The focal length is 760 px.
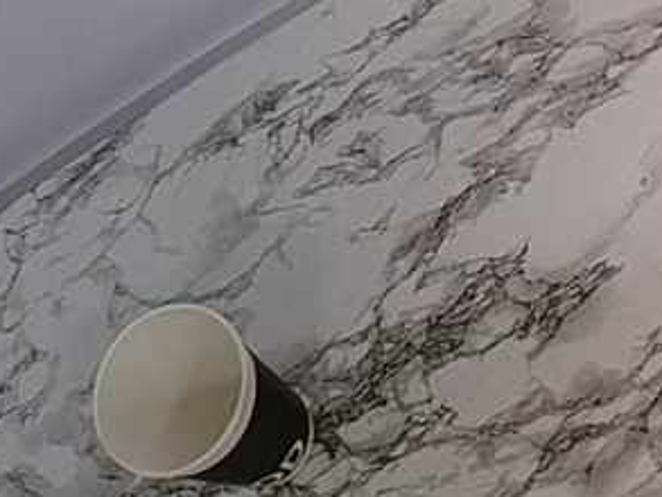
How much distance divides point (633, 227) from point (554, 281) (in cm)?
5.6

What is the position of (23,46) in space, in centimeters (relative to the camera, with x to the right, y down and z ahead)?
(-24.8, -16.0, 56.6)

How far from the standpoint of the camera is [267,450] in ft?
1.244

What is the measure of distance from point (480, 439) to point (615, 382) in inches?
3.07

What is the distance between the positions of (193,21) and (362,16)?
0.145 meters

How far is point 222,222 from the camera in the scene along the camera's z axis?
0.531m

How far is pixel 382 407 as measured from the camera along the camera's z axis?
1.402ft

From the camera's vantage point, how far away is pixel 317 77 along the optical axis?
555 mm

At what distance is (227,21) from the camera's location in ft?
2.019

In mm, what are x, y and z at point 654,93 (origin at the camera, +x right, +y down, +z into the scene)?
(202, -95, 441)

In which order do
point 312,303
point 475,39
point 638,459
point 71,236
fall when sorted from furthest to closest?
1. point 71,236
2. point 475,39
3. point 312,303
4. point 638,459

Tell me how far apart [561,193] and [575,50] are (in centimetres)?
10.8

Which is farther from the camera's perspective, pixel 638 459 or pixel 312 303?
pixel 312 303

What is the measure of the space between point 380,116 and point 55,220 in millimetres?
285

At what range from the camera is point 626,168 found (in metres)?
0.429

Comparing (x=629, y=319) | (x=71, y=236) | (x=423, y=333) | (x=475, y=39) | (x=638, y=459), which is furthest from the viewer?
(x=71, y=236)

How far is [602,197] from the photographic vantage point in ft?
1.402

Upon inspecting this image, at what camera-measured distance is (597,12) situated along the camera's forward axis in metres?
0.483

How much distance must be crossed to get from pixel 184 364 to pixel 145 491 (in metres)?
0.144

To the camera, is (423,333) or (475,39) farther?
(475,39)

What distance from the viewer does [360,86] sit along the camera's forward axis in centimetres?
53.5

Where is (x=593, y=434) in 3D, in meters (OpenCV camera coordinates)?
(0.135, 0.098, 0.374)

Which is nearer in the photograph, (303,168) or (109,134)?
(303,168)
